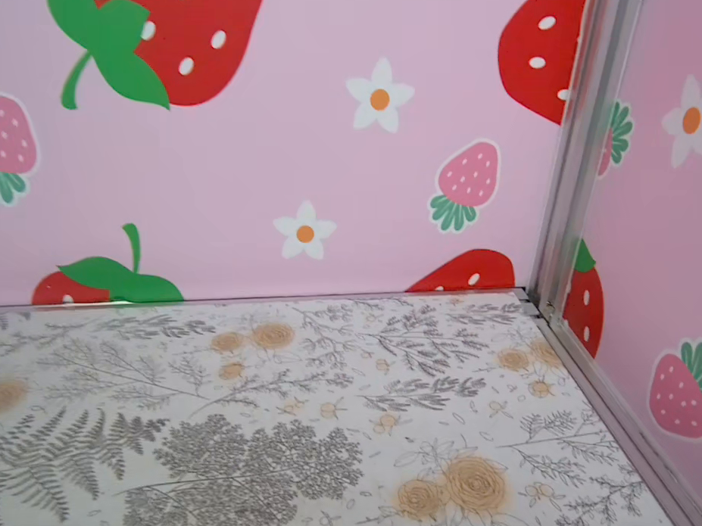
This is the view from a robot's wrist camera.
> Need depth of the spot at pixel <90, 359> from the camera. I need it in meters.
0.451 m
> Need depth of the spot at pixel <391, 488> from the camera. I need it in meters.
0.342 m
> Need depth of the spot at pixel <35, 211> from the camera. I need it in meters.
0.501 m
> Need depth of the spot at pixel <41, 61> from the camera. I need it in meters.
0.449 m
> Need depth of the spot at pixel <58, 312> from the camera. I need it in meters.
0.510 m
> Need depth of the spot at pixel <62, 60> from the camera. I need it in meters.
0.450 m
